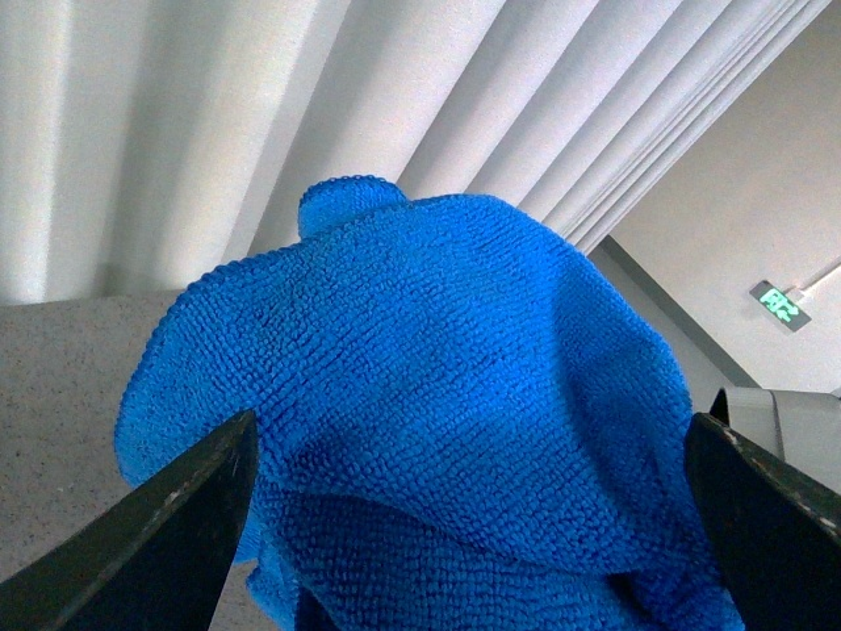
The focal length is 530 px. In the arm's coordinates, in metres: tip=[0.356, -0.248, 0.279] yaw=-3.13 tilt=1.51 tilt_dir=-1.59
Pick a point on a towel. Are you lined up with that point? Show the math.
Towel: pixel (434, 380)
Going straight down, the gripper lands at: (442, 464)
Offset right in the picture ≈ -0.006 m
Offset up in the picture ≈ 0.016 m
Picture right, in the arm's axes = (cos(yaw), sin(yaw)) = (cos(-3.13), sin(-3.13)) = (-1.000, -0.012)
Picture up, in the arm's axes = (-sin(yaw), cos(yaw)) = (0.012, -1.000)
Move = offset right × picture right + offset up × picture up = -0.006 × (-1.000, -0.012) + 0.016 × (0.012, -1.000) = (0.006, -0.016) m
Target = tip + move = (0.356, -0.248) + (0.006, -0.016) = (0.362, -0.264) m
Length of the move = √(0.006² + (-0.016)²) = 0.017 m
Lined up (within 0.02 m)? 0.017 < 0.02, so yes
